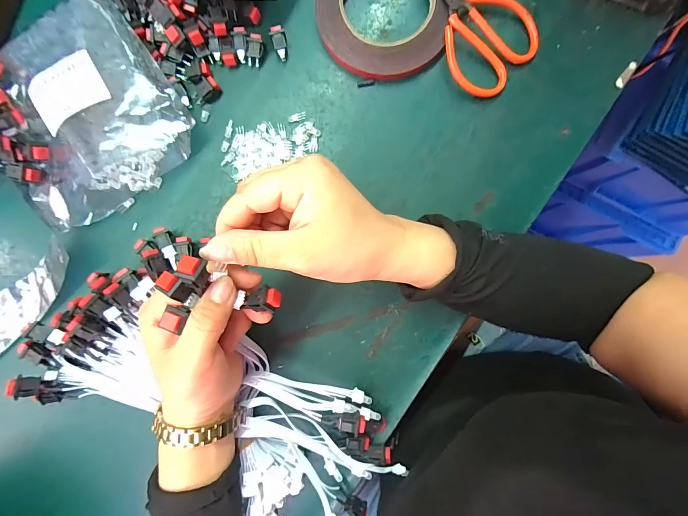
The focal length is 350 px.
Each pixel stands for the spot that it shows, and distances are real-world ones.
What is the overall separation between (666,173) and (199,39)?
0.773m

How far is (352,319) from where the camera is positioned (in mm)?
305

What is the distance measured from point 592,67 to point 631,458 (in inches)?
12.47

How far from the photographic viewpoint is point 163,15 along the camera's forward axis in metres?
0.285

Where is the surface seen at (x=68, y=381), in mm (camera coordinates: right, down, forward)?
(-225, 101, 284)

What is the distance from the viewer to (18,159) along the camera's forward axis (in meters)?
0.279

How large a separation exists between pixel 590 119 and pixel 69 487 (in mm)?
567

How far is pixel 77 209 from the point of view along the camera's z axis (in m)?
0.304

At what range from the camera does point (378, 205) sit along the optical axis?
1.002 ft

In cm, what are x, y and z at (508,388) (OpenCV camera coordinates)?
(16.2, 12.8, 34.1)

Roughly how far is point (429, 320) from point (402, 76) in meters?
0.215

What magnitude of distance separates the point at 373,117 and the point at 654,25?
10.40 inches

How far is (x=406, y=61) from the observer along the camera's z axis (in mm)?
300

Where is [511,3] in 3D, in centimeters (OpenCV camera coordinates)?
(14.4, -21.9, 29.8)

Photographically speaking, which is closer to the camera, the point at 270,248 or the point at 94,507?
the point at 270,248

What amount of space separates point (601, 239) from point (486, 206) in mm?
788

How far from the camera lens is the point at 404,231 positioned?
222 millimetres

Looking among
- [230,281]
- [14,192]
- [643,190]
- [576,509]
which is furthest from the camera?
[643,190]

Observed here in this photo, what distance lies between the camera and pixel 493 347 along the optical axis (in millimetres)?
429

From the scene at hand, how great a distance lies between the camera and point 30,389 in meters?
0.268

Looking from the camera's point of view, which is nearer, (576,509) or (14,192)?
(576,509)

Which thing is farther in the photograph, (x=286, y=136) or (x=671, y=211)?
(x=671, y=211)

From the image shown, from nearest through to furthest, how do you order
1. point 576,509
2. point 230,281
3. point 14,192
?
point 576,509 → point 230,281 → point 14,192
